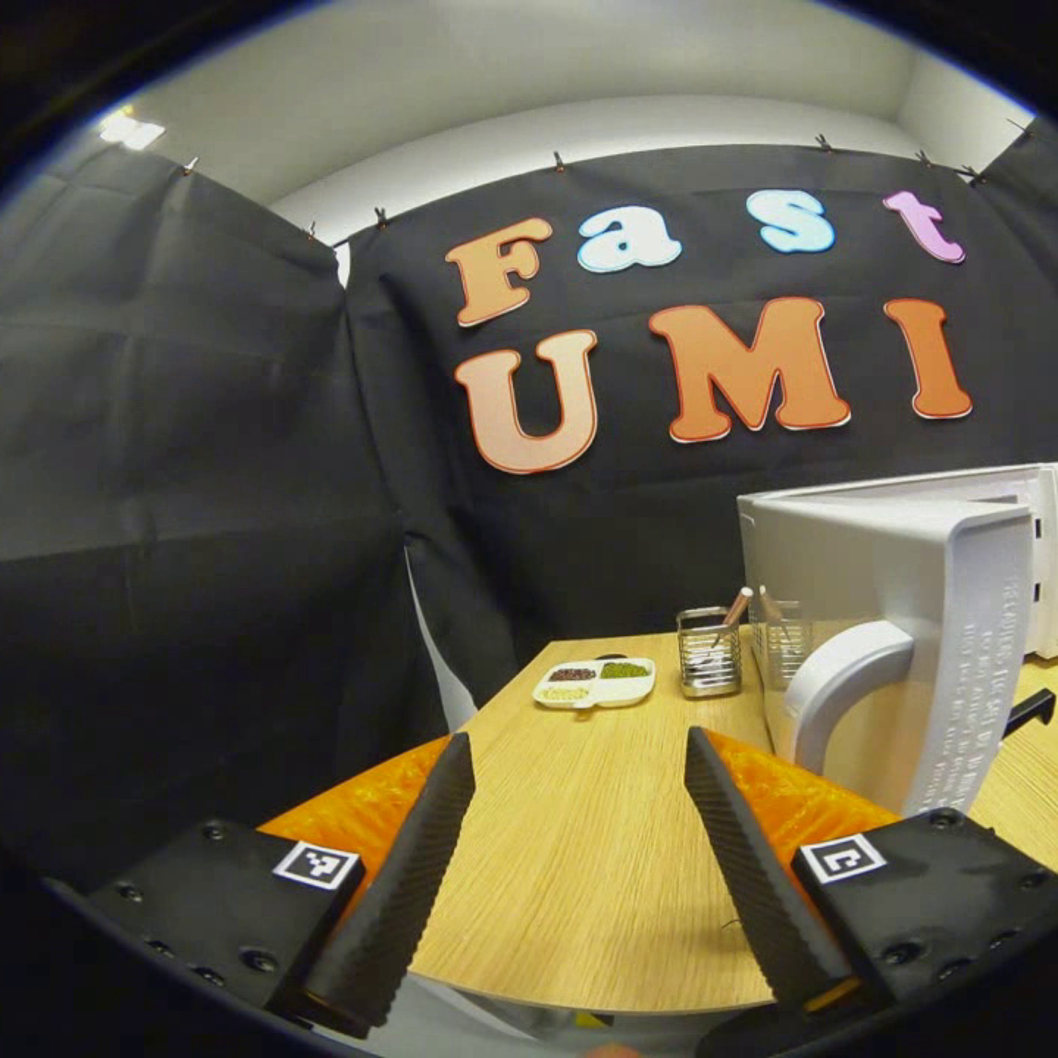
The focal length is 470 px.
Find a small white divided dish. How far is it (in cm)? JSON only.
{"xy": [584, 692], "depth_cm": 57.5}
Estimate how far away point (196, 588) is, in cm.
51.1
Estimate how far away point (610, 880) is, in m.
0.220
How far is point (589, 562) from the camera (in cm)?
95.9
